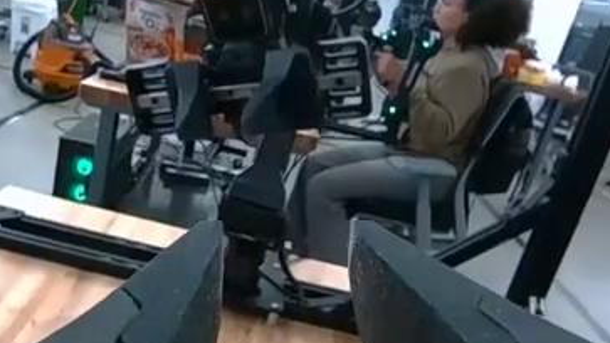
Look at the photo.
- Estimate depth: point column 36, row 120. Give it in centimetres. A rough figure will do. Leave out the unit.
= 351
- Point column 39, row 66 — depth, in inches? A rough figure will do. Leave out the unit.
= 150
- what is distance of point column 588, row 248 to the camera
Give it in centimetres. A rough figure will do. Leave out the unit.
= 372
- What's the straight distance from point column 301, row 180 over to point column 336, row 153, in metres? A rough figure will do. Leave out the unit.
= 0.17
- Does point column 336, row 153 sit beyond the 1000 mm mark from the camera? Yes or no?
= yes
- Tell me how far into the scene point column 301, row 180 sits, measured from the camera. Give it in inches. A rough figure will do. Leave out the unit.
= 80
